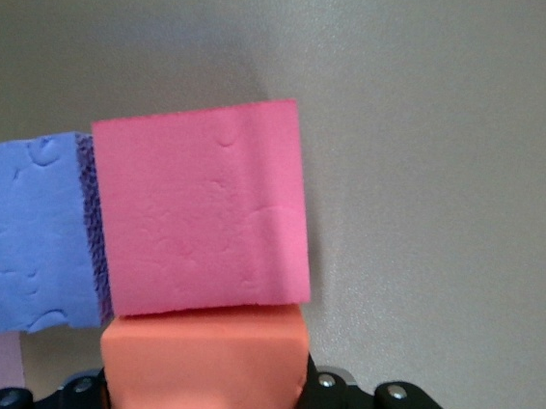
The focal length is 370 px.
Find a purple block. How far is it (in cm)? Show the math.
Pixel: (6, 233)
Opposite edges: (3, 143), (20, 329)
Apparent size = √((20 − 3)² + (329 − 143)²) = 187 px
Physical size ≈ 6.0 cm
Depth = focal length × physical size ÷ apparent size = 370 × 6.0 ÷ 187 = 11.9 cm
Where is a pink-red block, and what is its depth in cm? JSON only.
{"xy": [204, 210], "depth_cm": 10.9}
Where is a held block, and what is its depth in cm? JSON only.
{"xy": [204, 374], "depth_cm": 10.8}
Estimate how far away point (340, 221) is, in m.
0.167
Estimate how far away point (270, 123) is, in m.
0.106
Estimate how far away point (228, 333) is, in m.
0.108
